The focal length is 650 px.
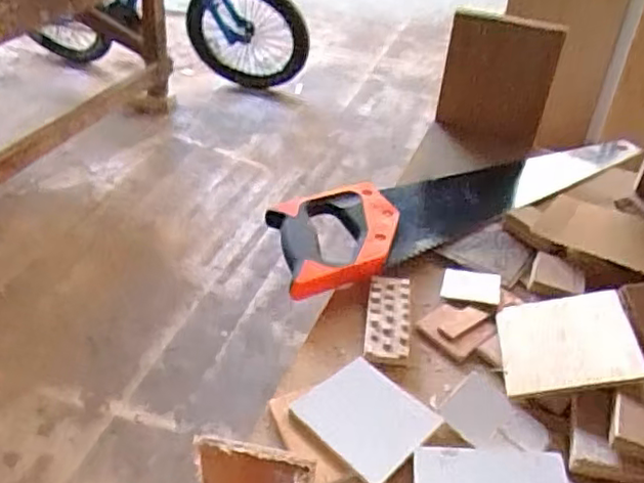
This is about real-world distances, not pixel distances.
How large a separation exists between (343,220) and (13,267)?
1495mm

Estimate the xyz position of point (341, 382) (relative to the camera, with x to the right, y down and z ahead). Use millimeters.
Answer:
(15, 110, 509)

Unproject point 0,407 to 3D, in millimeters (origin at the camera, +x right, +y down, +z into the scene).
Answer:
(-738, 382, 1514)

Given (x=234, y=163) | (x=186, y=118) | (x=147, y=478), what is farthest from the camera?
(x=186, y=118)

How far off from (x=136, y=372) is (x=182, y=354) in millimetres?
119

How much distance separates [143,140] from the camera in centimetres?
230.3

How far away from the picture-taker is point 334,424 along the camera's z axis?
1.558ft

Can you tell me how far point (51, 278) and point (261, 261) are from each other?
22.69 inches

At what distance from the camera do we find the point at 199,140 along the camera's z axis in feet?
7.992

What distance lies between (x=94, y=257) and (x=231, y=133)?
2.571 feet

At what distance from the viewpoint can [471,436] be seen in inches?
18.62

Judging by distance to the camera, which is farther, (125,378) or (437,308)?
(125,378)

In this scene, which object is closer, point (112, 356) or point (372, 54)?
point (112, 356)

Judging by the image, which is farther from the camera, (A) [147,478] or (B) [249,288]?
(B) [249,288]

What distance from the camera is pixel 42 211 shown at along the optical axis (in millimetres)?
2068

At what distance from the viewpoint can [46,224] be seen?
1.998 m

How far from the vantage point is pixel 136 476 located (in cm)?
136.2

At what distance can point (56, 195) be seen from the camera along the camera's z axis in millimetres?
2141

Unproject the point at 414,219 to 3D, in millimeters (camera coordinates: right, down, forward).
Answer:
(95, -23, 672)

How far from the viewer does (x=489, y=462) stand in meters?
0.449

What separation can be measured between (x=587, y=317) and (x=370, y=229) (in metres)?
0.212

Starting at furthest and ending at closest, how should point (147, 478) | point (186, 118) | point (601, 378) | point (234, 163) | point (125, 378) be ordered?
1. point (186, 118)
2. point (234, 163)
3. point (125, 378)
4. point (147, 478)
5. point (601, 378)

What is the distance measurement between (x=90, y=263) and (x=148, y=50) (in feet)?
4.158
